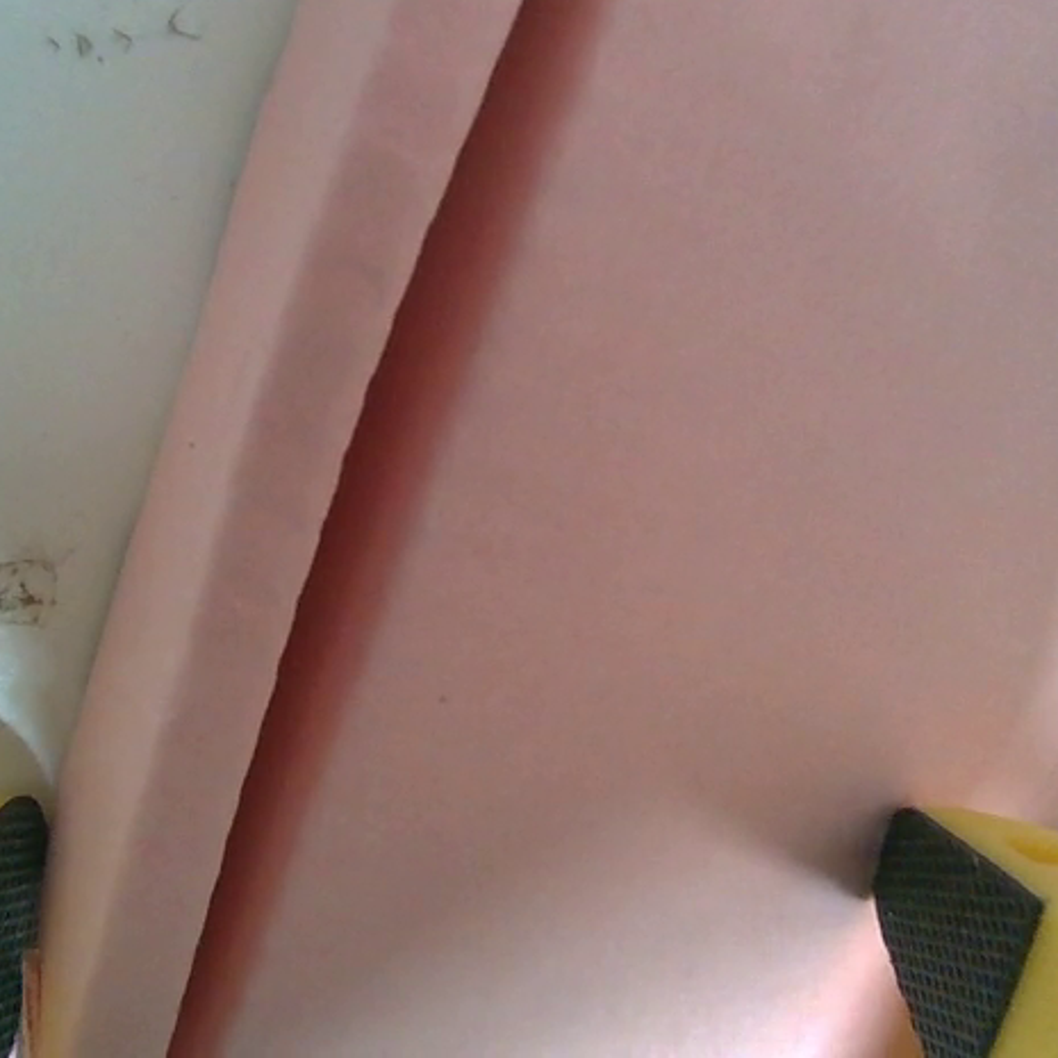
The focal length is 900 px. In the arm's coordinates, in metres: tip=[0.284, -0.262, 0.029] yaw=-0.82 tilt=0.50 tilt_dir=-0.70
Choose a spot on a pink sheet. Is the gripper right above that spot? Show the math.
Pink sheet: at (756, 529)
Where the gripper would land: (435, 800)
Gap right in the picture ≈ 0.044 m
Gap up in the picture ≈ 0.023 m
Picture right, in the arm's axes = (cos(yaw), sin(yaw)) = (cos(-0.82), sin(-0.82)) = (0.682, -0.731)
Picture up, in the arm's axes = (-sin(yaw), cos(yaw)) = (0.731, 0.682)
Move = gap right × picture right + gap up × picture up = 0.044 × (0.682, -0.731) + 0.023 × (0.731, 0.682) = (0.047, -0.016) m
Goal = tip + move = (0.284, -0.262) + (0.047, -0.016) = (0.331, -0.278) m
Distance to move = √(0.047² + (-0.016)²) = 0.050 m
Lined up (within 0.02 m)? 0.050 ≥ 0.02, so no
